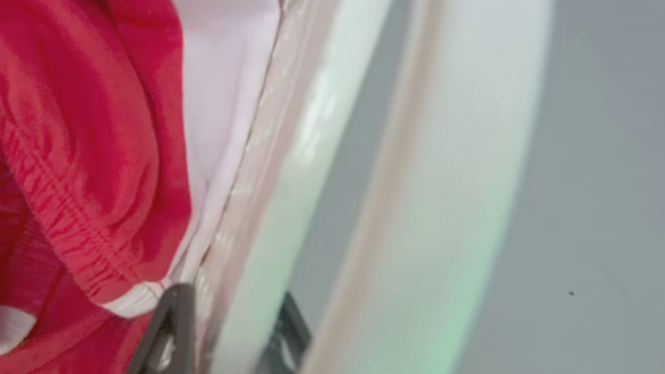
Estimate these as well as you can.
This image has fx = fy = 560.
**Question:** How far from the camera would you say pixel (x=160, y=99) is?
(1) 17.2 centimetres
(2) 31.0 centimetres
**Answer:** 1

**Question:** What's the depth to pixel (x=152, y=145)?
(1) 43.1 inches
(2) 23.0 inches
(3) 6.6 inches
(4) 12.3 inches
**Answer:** 3

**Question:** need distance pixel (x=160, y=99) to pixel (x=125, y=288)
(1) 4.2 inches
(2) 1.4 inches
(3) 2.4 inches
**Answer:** 3

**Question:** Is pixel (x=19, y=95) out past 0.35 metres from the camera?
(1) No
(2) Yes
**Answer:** 1

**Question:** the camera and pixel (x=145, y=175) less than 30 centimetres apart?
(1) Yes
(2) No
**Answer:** 1

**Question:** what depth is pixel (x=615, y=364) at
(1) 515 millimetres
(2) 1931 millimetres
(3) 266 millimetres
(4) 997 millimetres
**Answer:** 3

